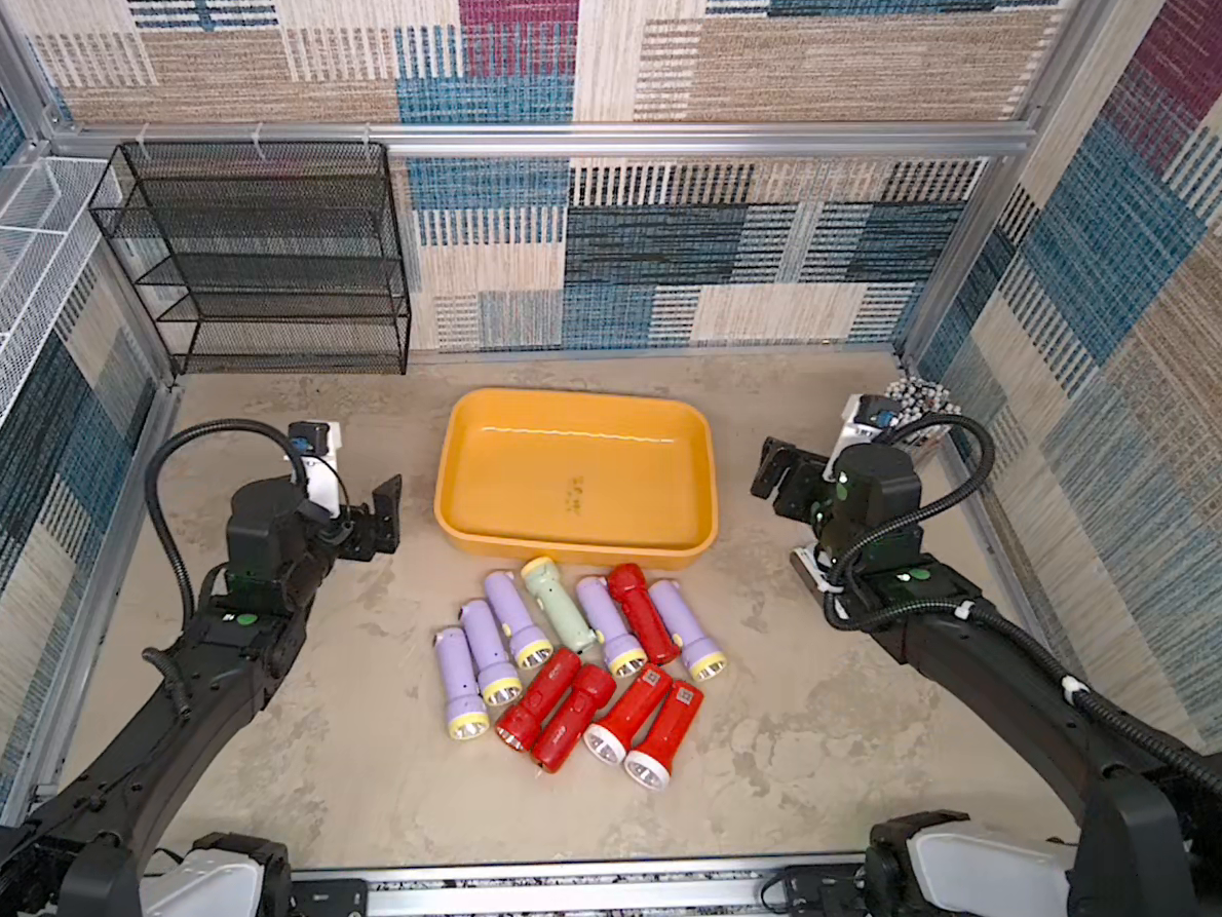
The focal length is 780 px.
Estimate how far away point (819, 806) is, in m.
0.814
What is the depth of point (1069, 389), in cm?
92.2
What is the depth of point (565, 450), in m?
1.121
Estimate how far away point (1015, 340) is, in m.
1.016
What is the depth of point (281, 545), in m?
0.641
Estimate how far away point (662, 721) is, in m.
0.849
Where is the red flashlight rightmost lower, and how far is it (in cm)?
(648, 763), 79.8 cm
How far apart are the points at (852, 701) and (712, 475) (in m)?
0.303
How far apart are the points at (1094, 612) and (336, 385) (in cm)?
102.6
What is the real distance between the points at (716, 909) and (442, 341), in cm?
83.9
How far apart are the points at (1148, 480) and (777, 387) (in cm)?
47.7
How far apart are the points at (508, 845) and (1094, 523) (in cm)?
74.6
